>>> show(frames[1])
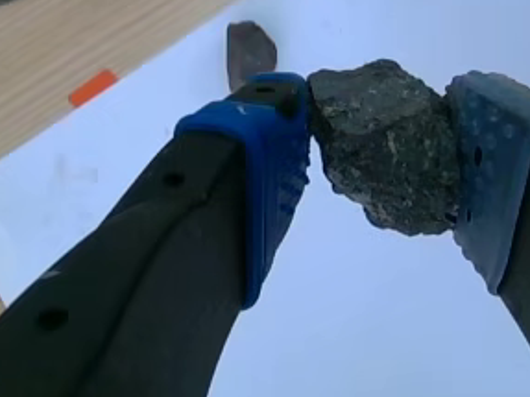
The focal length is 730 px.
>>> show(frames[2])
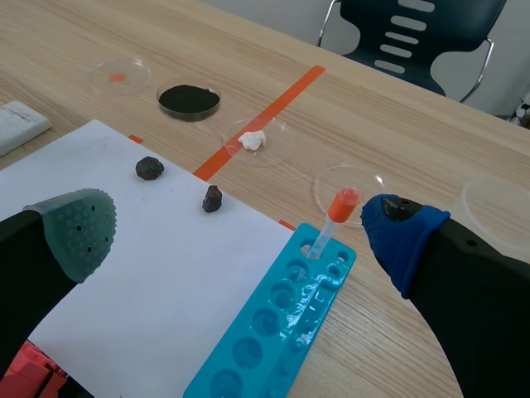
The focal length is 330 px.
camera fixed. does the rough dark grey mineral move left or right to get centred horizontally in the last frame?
right
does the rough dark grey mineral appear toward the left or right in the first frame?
right
